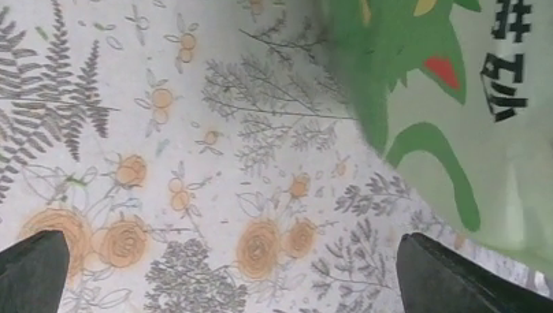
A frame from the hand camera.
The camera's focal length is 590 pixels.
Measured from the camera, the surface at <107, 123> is 30.1 centimeters away.
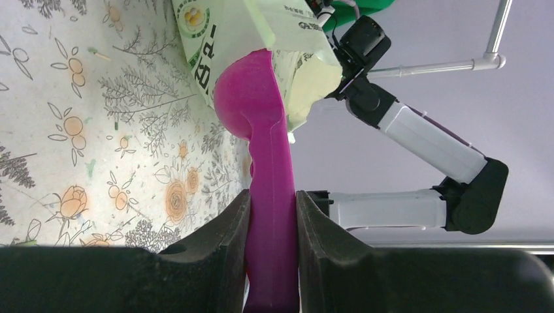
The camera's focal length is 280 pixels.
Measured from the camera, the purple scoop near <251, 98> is 17.8 centimeters away.
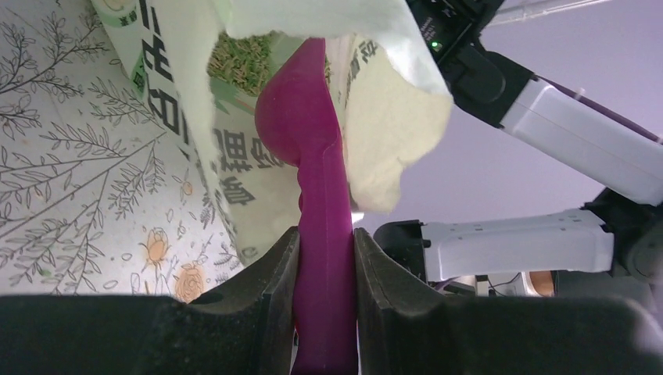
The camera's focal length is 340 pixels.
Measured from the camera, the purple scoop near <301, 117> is 15.2 centimeters away.
